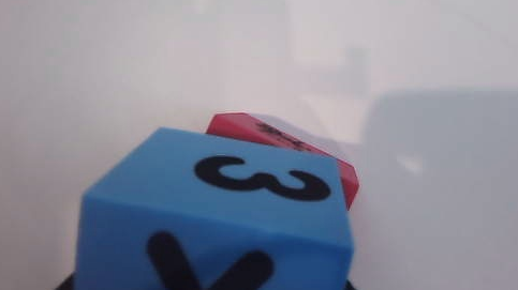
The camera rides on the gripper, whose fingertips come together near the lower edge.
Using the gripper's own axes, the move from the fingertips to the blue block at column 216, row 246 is 1 millimeter to the right, 9 millimeters up and 2 millimeters forward.
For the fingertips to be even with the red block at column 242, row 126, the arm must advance 80 millimeters.
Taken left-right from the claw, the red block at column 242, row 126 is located 2 millimeters to the right.
